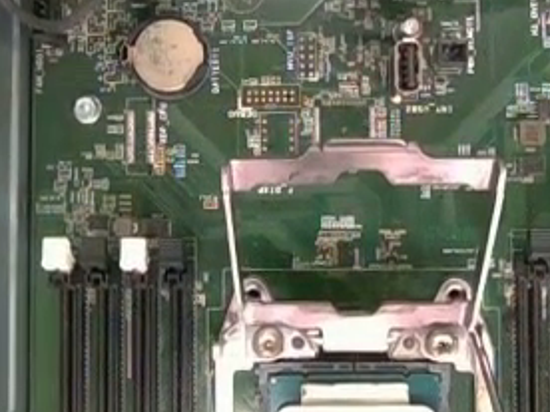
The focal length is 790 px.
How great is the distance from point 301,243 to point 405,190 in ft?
0.105

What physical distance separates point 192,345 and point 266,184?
4.9 cm

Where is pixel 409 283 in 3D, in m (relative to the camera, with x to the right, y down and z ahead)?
(0.037, 0.021, 0.219)

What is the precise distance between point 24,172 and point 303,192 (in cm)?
7.8

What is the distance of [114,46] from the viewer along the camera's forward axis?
223 mm

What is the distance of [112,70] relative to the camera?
8.78 inches

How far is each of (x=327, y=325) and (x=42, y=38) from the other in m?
0.113

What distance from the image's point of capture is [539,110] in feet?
0.709

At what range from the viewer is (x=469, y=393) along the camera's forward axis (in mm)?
216

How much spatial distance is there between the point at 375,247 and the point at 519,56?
0.066 meters

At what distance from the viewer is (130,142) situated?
223mm

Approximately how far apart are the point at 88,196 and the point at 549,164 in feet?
0.421

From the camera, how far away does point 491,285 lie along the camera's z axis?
8.56 inches

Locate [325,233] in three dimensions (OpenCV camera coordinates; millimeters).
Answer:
(14, 8, 220)

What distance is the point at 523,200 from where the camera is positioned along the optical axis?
217 mm

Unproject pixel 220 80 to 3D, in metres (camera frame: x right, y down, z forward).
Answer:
(-0.015, -0.035, 0.221)

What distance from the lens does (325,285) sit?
0.721 feet

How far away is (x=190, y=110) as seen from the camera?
222 mm
